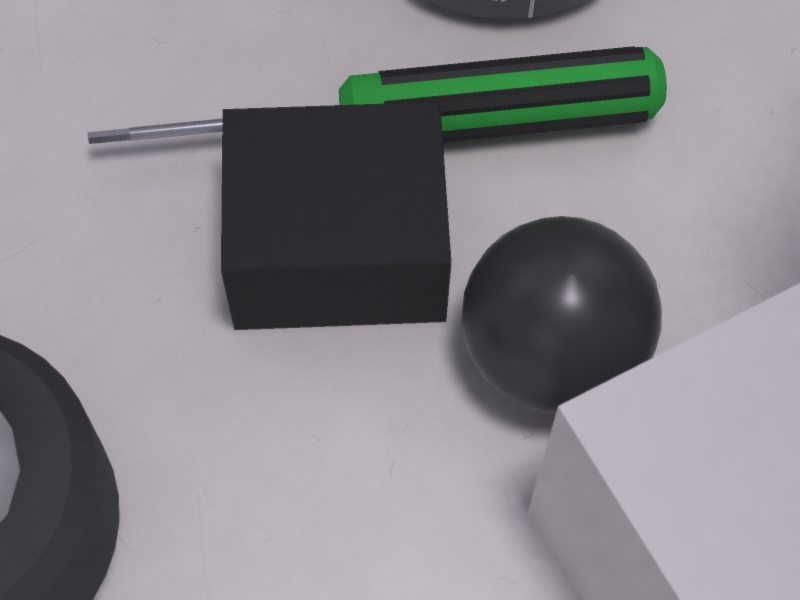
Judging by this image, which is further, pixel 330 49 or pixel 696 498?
pixel 330 49

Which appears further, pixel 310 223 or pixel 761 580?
pixel 310 223

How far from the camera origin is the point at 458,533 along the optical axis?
0.306 metres

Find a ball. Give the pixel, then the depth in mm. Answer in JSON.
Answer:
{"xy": [559, 311], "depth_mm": 285}

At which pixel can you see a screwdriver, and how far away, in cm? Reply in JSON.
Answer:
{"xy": [495, 95], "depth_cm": 33.5}

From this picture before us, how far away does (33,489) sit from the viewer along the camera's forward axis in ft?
0.897

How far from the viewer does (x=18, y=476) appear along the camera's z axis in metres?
0.275

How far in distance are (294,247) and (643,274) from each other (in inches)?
2.90

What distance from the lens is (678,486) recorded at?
0.805 feet

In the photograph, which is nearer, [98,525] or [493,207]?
[98,525]

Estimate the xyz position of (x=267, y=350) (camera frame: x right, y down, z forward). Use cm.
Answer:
(-3.0, 1.2, 32.5)

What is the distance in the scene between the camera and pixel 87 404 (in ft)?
1.046

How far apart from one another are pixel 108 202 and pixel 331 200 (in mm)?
65

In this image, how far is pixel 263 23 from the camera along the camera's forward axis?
36.6 centimetres

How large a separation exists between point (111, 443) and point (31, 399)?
36 millimetres

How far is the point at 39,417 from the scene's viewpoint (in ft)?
0.918

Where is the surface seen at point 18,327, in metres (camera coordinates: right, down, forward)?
(-0.088, 0.006, 0.327)

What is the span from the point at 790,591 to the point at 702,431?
0.102ft

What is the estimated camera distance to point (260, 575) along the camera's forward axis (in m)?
0.302
